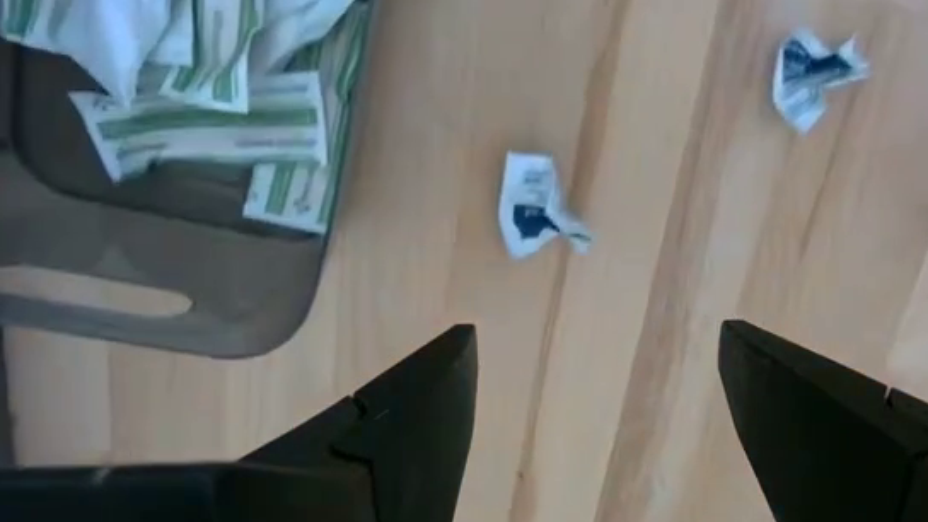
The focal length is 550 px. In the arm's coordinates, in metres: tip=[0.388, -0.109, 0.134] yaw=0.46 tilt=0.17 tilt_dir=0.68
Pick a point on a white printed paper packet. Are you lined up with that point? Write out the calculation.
White printed paper packet: pixel (161, 130)
Spot straight below the gripper: (516, 196)
Error right in the picture ≈ -0.130 m
Error up in the picture ≈ 0.030 m
Picture right, in the arm's axes = (cos(yaw), sin(yaw)) = (cos(0.46), sin(0.46)) = (0.896, 0.444)
Picture up, in the arm's axes = (-sin(yaw), cos(yaw)) = (-0.444, 0.896)
Move = error right × picture right + error up × picture up = -0.130 × (0.896, 0.444) + 0.030 × (-0.444, 0.896) = (-0.130, -0.031) m
New position = tip + move = (0.388, -0.109) + (-0.130, -0.031) = (0.258, -0.140) m
Length of the move = √((-0.130)² + (-0.031)²) = 0.134 m
Lined up (within 0.02 m)? 0.134 ≥ 0.02, so no
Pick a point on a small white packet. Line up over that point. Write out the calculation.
Small white packet: pixel (533, 215)
Spot straight below the gripper: (516, 196)
Error right in the picture ≈ 0.007 m
Error up in the picture ≈ -0.009 m
Picture right, in the arm's axes = (cos(yaw), sin(yaw)) = (cos(0.46), sin(0.46)) = (0.896, 0.444)
Picture up, in the arm's axes = (-sin(yaw), cos(yaw)) = (-0.444, 0.896)
Move = error right × picture right + error up × picture up = 0.007 × (0.896, 0.444) + (-0.009) × (-0.444, 0.896) = (0.010, -0.005) m
New position = tip + move = (0.388, -0.109) + (0.010, -0.005) = (0.398, -0.114) m
Length of the move = √(0.010² + (-0.005)²) = 0.011 m
Already lined up (within 0.02 m)? 0.011 < 0.02, so yes
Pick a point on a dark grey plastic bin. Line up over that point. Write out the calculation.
Dark grey plastic bin: pixel (154, 231)
Spot straight below the gripper: (516, 196)
Error right in the picture ≈ -0.146 m
Error up in the picture ≈ -0.010 m
Picture right, in the arm's axes = (cos(yaw), sin(yaw)) = (cos(0.46), sin(0.46)) = (0.896, 0.444)
Picture up, in the arm's axes = (-sin(yaw), cos(yaw)) = (-0.444, 0.896)
Move = error right × picture right + error up × picture up = -0.146 × (0.896, 0.444) + (-0.010) × (-0.444, 0.896) = (-0.126, -0.074) m
New position = tip + move = (0.388, -0.109) + (-0.126, -0.074) = (0.262, -0.183) m
Length of the move = √((-0.126)² + (-0.074)²) = 0.146 m
Already lined up (within 0.02 m)? 0.146 ≥ 0.02, so no
